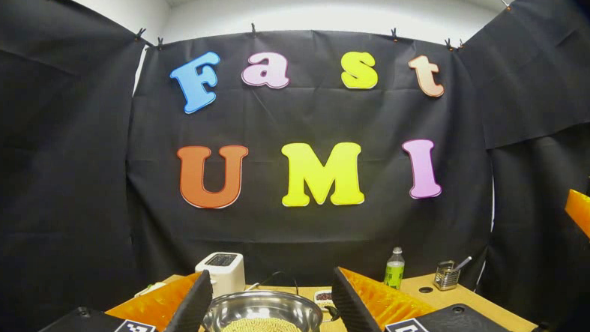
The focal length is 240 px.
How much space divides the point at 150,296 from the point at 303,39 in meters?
1.29

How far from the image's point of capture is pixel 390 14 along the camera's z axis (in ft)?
4.35

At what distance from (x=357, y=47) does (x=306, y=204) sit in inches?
36.80

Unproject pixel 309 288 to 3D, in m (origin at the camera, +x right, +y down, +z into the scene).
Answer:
(0.062, 0.501, 0.765)

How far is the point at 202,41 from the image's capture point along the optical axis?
1.02 m

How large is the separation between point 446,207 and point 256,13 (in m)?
1.82

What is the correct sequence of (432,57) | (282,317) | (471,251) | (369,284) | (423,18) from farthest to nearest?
1. (423,18)
2. (432,57)
3. (471,251)
4. (282,317)
5. (369,284)

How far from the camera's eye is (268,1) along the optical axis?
4.750 feet

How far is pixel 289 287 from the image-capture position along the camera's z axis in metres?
0.78

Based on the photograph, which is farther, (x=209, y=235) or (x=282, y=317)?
(x=209, y=235)

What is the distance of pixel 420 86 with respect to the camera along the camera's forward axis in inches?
40.15

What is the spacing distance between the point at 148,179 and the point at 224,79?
61.9cm

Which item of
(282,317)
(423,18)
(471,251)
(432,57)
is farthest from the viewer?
(423,18)

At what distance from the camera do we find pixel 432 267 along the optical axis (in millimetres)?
812

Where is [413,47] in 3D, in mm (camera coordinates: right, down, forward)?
(683, -756, 1082)

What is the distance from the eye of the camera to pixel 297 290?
73.9 cm

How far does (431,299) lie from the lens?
0.56 metres

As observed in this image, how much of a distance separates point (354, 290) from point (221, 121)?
976 millimetres

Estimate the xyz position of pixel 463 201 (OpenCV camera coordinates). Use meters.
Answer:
(0.759, 0.175, 0.870)

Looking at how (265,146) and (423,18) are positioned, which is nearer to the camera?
(265,146)

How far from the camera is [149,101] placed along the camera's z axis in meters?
0.95

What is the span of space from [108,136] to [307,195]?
2.990ft
